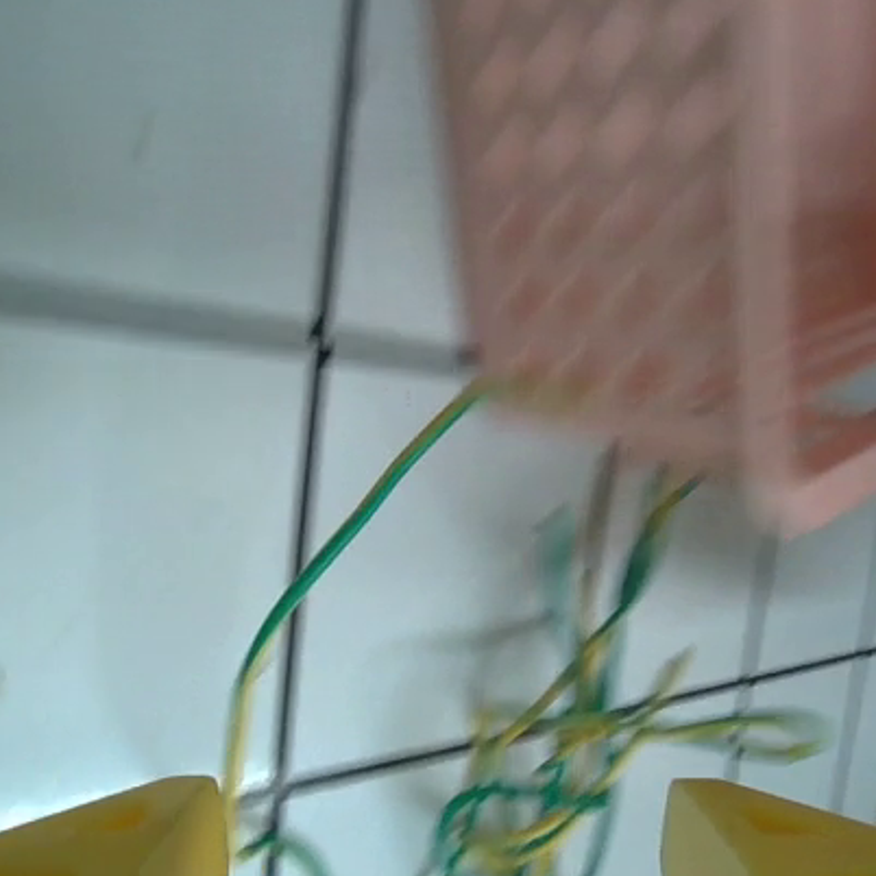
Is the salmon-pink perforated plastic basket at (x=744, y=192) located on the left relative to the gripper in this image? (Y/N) N
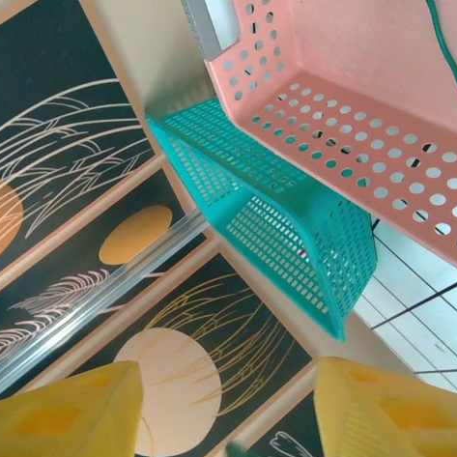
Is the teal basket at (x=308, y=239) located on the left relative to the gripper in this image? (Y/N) N
